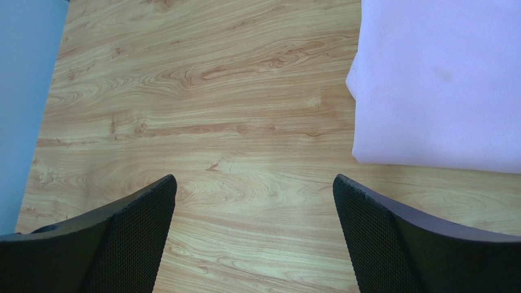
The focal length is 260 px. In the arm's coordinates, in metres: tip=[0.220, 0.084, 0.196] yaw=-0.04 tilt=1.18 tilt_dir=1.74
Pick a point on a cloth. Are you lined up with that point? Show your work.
Cloth: pixel (433, 81)
Going straight down, the gripper lands at: (330, 194)
Offset right in the image ≈ 0.107 m
Offset up in the image ≈ 0.078 m
Image right, in the arm's axes = (cos(yaw), sin(yaw)) = (cos(-0.04), sin(-0.04)) = (0.999, -0.040)
Image up, in the arm's axes = (-sin(yaw), cos(yaw)) = (0.040, 0.999)
Move = offset right × image right + offset up × image up = 0.107 × (0.999, -0.040) + 0.078 × (0.040, 0.999) = (0.110, 0.074) m
Target = tip + move = (0.220, 0.084) + (0.110, 0.074) = (0.330, 0.158) m
Length of the move = √(0.110² + 0.074²) = 0.133 m
Lined up (within 0.02 m)? 0.133 ≥ 0.02, so no
